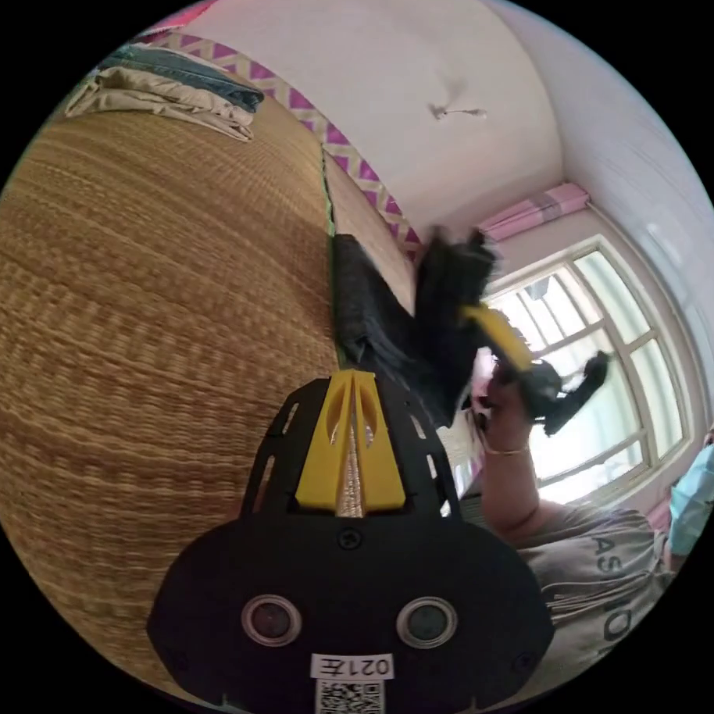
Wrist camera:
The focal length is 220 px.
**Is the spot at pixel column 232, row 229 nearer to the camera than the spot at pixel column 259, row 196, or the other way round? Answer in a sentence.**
Of the spot at pixel column 259, row 196 and the spot at pixel column 232, row 229, nearest the camera position is the spot at pixel column 232, row 229.

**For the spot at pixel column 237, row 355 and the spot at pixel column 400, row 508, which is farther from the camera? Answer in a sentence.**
Between the spot at pixel column 237, row 355 and the spot at pixel column 400, row 508, the object deeper in the scene is the spot at pixel column 237, row 355.

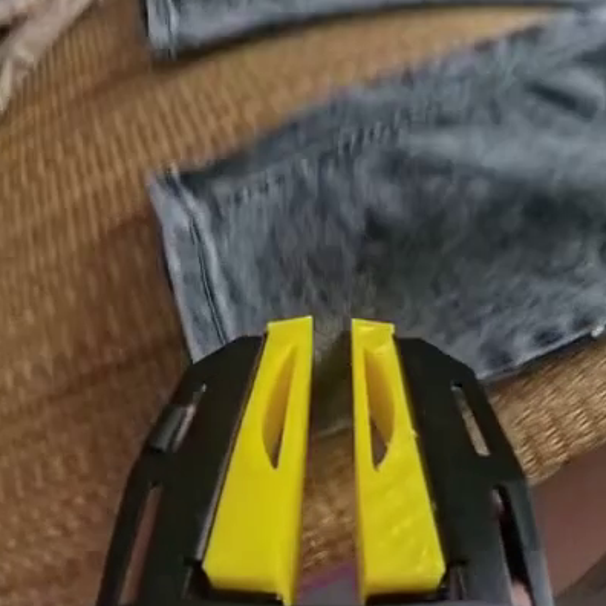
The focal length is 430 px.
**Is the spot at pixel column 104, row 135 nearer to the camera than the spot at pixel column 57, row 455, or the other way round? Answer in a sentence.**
Of the spot at pixel column 57, row 455 and the spot at pixel column 104, row 135, nearest the camera position is the spot at pixel column 57, row 455.

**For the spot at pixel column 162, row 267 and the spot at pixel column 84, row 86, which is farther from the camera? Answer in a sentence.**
Between the spot at pixel column 162, row 267 and the spot at pixel column 84, row 86, the object deeper in the scene is the spot at pixel column 84, row 86.

